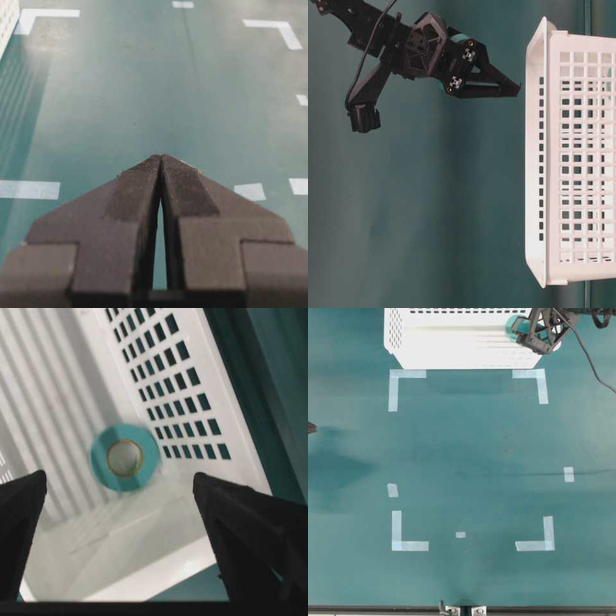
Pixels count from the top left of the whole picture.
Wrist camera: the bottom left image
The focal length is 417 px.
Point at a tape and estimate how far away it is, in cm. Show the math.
Pixel: (123, 458)
Edge pixels: (112, 488), (135, 426)
Span in the image = sqrt((135 - 112)^2 + (488 - 426)^2) = 66 px
Actual span ≈ 5.3 cm
Distance = focal length * actual span / span in the image = 417 * 5.3 / 66 = 33.5 cm
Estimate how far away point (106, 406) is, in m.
0.327
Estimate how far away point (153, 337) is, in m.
0.257
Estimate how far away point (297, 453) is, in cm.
36.1
